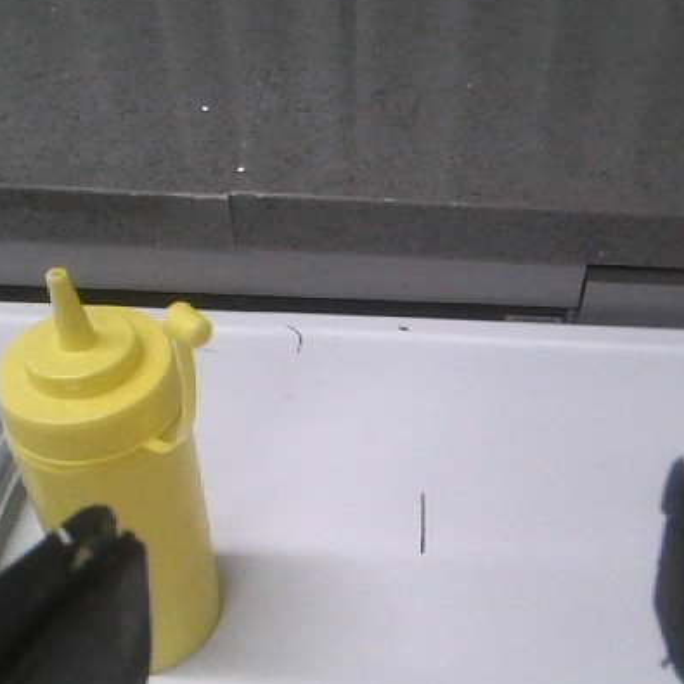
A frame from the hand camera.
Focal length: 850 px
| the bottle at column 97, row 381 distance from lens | 276mm |
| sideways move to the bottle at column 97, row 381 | left: 95mm |
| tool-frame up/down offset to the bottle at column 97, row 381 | down: 42mm |
